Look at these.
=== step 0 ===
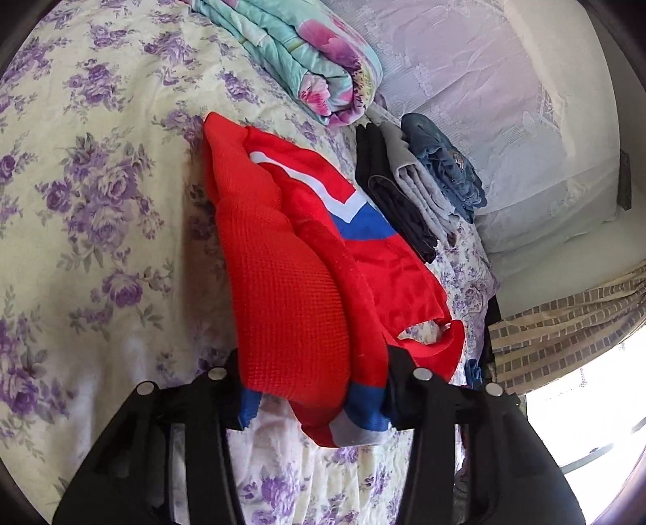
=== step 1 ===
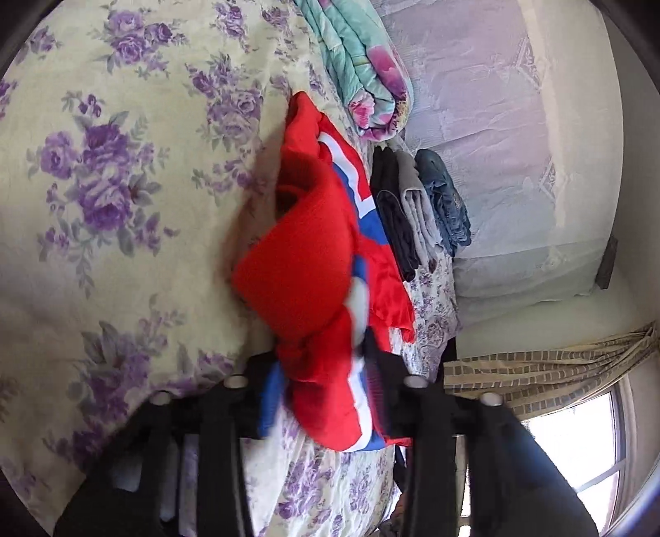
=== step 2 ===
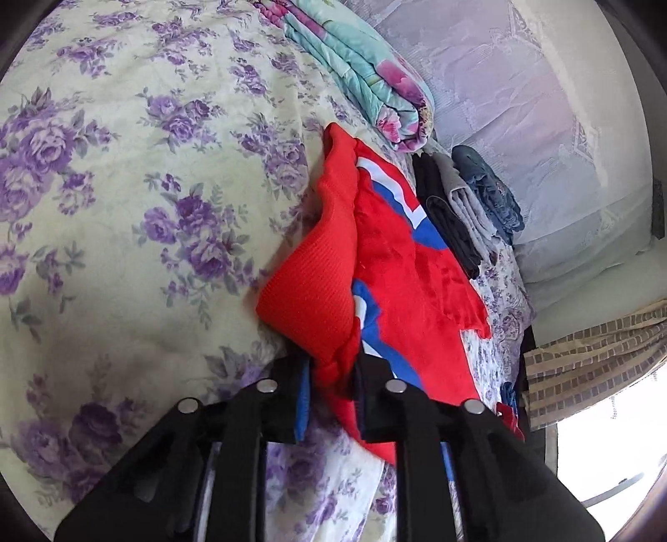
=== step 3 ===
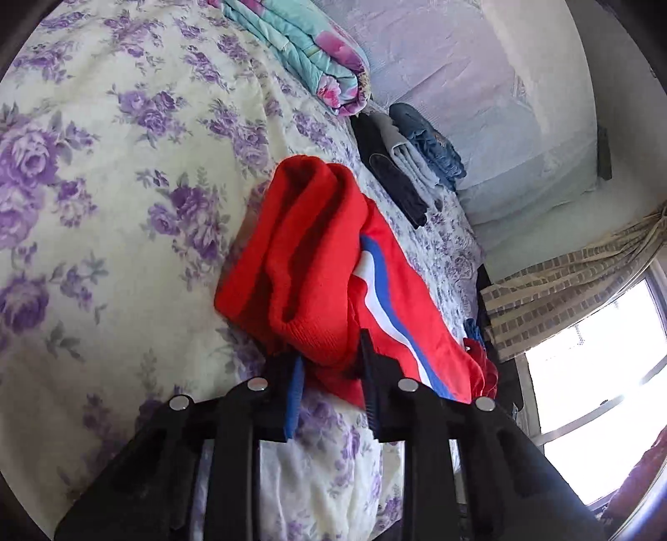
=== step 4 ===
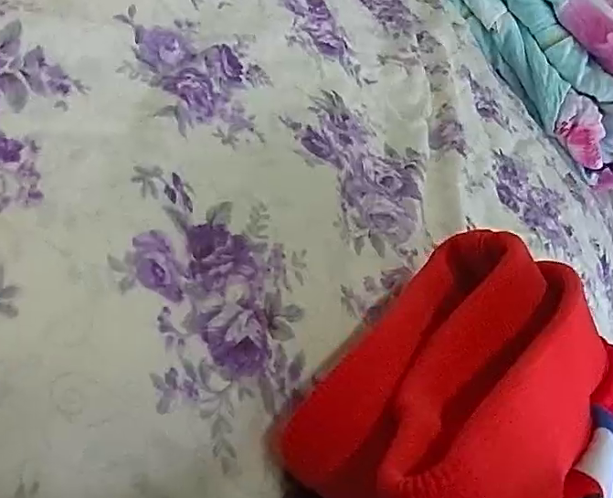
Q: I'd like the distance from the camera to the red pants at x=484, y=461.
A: 89 mm
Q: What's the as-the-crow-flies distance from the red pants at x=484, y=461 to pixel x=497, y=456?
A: 4 mm
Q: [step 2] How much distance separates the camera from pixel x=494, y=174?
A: 506 mm
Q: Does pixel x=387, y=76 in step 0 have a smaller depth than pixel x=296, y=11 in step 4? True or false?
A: false
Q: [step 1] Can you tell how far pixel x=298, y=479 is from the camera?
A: 142 mm
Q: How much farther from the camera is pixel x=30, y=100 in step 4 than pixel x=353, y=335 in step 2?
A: 21 mm
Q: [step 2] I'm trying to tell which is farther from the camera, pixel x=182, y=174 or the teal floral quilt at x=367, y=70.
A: the teal floral quilt at x=367, y=70
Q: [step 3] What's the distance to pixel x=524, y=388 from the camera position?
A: 884 mm
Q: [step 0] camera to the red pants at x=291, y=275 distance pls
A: 90 mm
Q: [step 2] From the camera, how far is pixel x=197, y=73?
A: 122 mm
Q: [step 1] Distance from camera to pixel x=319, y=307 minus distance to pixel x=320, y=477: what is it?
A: -56 mm
